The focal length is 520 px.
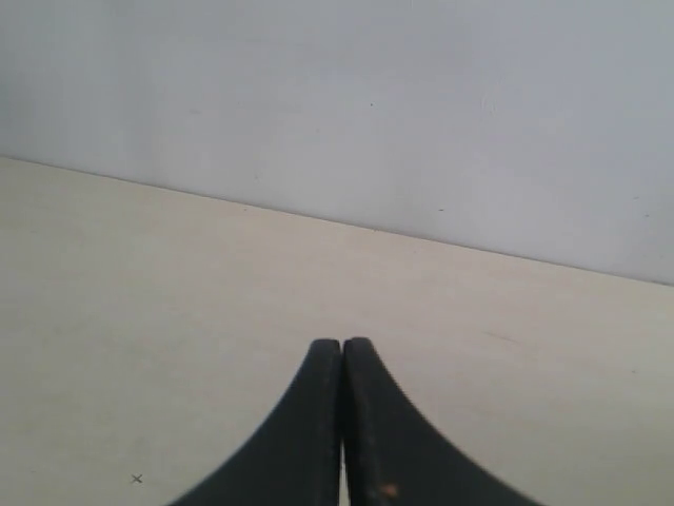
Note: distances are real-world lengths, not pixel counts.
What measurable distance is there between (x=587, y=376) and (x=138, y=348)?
0.425 m

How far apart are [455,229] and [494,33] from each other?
0.774ft

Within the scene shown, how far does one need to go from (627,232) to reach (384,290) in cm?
27.2

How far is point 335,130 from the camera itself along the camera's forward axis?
62.3 centimetres

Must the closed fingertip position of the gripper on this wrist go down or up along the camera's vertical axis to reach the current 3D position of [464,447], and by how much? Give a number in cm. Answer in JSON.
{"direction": "down", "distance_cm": 14.0}

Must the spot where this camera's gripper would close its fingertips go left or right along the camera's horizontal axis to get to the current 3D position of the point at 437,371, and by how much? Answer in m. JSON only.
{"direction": "right", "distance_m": 0.094}

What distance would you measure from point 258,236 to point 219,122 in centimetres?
15.7

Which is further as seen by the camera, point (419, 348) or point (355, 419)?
point (419, 348)

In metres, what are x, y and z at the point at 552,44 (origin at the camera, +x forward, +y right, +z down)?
(0.493, 0.204, -0.176)

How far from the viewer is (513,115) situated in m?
0.542

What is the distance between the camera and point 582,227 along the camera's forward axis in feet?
1.929

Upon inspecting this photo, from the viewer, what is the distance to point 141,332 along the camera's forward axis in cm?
52.6

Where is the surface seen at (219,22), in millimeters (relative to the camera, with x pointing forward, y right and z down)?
(595, -132, -238)

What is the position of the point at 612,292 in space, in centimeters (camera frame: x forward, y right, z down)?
(58.0, 30.7, 6.7)

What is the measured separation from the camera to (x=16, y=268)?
61.0 cm

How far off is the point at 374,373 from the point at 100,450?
1.330 ft

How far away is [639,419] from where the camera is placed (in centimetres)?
44.6

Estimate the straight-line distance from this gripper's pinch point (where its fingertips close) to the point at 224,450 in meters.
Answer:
0.344

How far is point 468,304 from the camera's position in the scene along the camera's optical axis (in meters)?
0.563

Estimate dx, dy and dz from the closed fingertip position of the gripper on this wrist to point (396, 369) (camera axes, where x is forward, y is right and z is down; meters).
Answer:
(0.368, 0.056, 0.095)

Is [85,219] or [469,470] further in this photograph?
[85,219]

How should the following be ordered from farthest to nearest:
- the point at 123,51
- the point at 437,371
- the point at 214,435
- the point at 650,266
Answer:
the point at 123,51
the point at 650,266
the point at 437,371
the point at 214,435

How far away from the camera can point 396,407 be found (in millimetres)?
86

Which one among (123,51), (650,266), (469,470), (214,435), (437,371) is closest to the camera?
(469,470)

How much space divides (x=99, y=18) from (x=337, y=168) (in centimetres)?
34.5

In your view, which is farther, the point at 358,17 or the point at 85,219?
the point at 85,219

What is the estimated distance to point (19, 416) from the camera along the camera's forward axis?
0.444 meters
